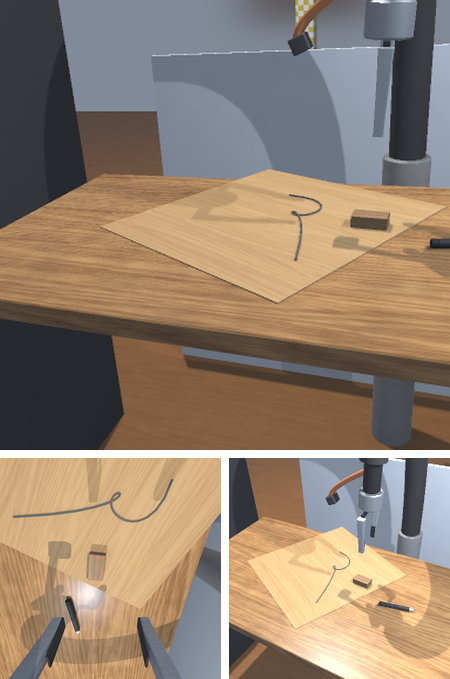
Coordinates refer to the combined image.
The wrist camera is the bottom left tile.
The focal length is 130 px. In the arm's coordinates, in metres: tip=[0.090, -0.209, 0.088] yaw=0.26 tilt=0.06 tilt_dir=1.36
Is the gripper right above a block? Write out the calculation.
Block: pixel (96, 566)
Where the gripper would land: (103, 571)
Gap right in the picture ≈ -0.013 m
Gap up in the picture ≈ 0.012 m
Picture right, in the arm's axes = (cos(yaw), sin(yaw)) = (cos(0.26), sin(0.26)) = (0.966, 0.257)
Picture up, in the arm's axes = (-sin(yaw), cos(yaw)) = (-0.257, 0.966)
Move = gap right × picture right + gap up × picture up = -0.013 × (0.966, 0.257) + 0.012 × (-0.257, 0.966) = (-0.016, 0.008) m
New position = tip + move = (0.090, -0.209) + (-0.016, 0.008) = (0.074, -0.201) m
Distance to move = √((-0.016)² + 0.008²) = 0.018 m
Lined up (within 0.02 m)? 0.018 < 0.02, so yes
